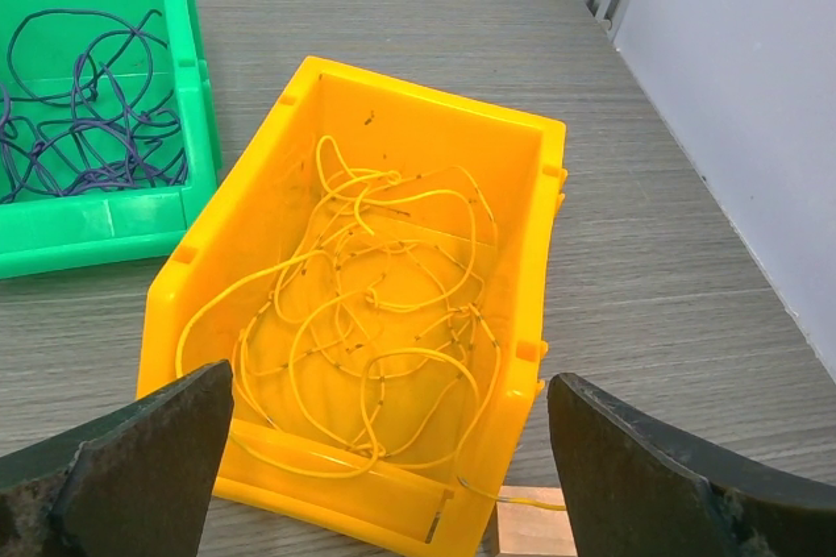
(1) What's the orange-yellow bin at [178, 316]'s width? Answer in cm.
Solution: 12.1
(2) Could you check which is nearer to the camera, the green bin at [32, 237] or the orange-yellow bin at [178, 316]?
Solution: orange-yellow bin
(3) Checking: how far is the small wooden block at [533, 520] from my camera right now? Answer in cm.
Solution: 21.3
